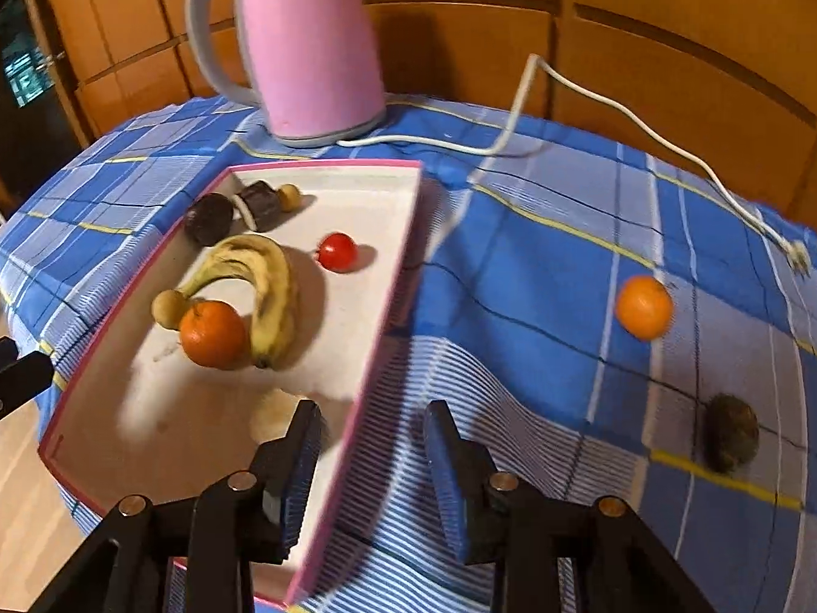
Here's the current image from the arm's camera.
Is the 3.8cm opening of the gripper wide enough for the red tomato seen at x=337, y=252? yes
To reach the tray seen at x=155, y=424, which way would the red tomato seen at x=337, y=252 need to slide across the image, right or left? left
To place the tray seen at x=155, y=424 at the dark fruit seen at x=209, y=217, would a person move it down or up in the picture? up
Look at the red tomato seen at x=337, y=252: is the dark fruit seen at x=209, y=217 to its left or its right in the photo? left
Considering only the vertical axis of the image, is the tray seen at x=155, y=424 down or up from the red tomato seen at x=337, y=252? down
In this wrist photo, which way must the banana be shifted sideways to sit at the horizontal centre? right
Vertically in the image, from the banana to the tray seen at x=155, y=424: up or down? down
